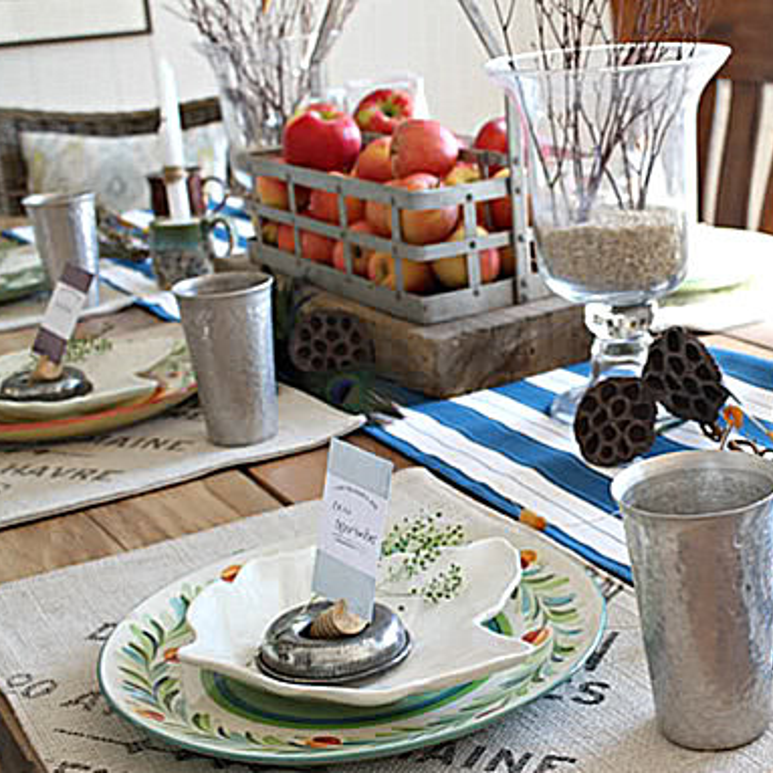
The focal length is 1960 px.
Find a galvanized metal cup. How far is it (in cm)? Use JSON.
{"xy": [705, 590], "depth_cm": 108.9}
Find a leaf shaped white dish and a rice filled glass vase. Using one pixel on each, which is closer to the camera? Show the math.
Leaf shaped white dish: pixel (424, 622), depth ≈ 123.0 cm
Rice filled glass vase: pixel (612, 180), depth ≈ 156.2 cm
Comparison: 123.0 < 156.2
Closer: leaf shaped white dish
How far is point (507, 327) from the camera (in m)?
1.760
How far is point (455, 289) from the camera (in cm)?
178.2
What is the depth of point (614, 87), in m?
1.520
